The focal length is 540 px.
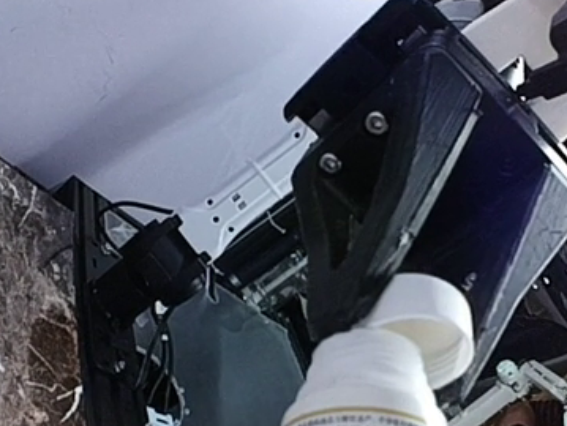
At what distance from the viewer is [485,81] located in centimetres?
14.9

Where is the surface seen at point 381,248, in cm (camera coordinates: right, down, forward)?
(2.1, 0.8, 11.6)

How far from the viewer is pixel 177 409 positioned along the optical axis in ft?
1.945

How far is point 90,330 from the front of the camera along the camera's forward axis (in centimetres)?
54.9

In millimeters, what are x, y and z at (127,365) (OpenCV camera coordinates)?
(-174, 165, 565)

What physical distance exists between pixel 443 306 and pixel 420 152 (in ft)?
0.127

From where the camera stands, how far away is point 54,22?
58.7 cm

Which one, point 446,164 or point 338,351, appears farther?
point 446,164

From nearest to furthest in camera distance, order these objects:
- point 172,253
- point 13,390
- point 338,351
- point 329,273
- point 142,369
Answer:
point 338,351 → point 329,273 → point 13,390 → point 172,253 → point 142,369

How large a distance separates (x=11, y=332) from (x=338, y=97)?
1.359 ft

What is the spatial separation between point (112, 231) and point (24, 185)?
0.155 metres

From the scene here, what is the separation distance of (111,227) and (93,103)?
17.5cm

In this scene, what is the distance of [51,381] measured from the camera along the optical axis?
1.505ft

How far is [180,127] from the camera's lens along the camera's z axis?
0.741 metres

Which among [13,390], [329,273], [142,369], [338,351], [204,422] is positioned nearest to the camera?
[338,351]

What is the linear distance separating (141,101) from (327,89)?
1.871 ft

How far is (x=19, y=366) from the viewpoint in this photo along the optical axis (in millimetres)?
433

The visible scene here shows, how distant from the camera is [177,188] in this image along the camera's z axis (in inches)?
31.91

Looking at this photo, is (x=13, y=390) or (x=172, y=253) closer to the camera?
(x=13, y=390)

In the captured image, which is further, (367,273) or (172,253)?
(172,253)

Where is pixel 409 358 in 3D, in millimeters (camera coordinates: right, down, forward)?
(25, 29, 103)

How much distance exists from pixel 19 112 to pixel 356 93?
61.0cm

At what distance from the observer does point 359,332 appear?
0.108m
